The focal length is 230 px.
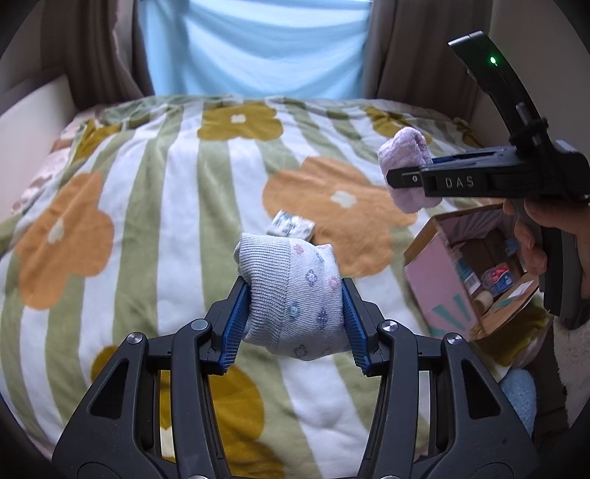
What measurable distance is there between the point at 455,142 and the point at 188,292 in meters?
1.121

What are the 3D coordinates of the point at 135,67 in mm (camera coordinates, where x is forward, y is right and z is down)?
(615, -691, -684)

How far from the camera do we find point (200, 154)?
43.1cm

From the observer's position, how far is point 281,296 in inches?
3.94

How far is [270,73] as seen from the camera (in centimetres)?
91.0

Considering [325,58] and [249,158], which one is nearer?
[249,158]

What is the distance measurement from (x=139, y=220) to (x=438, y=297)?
46.4cm

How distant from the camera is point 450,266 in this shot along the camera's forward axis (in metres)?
0.222

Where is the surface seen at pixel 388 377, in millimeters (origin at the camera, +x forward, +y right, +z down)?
(51, 27, 44)

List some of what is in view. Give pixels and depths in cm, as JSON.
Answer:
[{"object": "open pink cardboard box", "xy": [435, 280], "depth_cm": 25.1}, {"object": "blue curtain", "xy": [258, 48], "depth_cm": 80.4}, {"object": "small black-and-white tissue packet", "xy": [291, 225], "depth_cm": 33.7}]

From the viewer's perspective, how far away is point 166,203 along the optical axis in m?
0.346

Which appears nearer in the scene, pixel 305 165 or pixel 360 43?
pixel 305 165

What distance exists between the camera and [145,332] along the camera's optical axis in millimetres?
219

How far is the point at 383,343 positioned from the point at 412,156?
16.7 centimetres

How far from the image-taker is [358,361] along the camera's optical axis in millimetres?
71

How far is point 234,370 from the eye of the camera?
0.738 feet

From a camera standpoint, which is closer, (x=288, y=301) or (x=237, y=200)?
(x=288, y=301)

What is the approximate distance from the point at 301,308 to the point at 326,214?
0.294m
